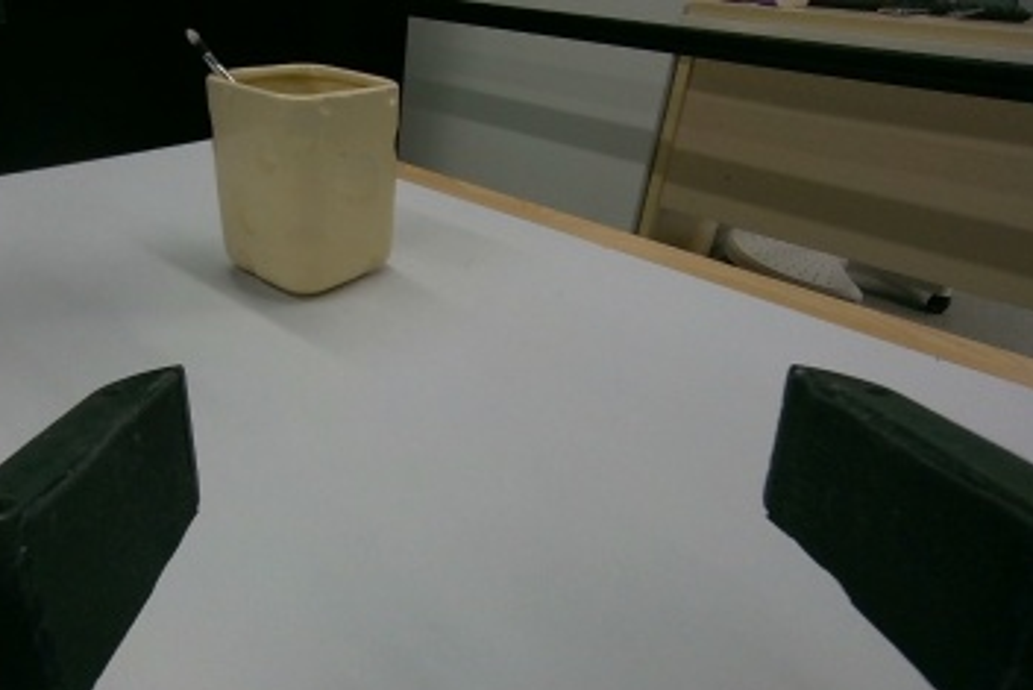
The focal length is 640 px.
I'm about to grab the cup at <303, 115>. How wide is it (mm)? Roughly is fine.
97
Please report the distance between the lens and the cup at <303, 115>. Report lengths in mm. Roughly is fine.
303
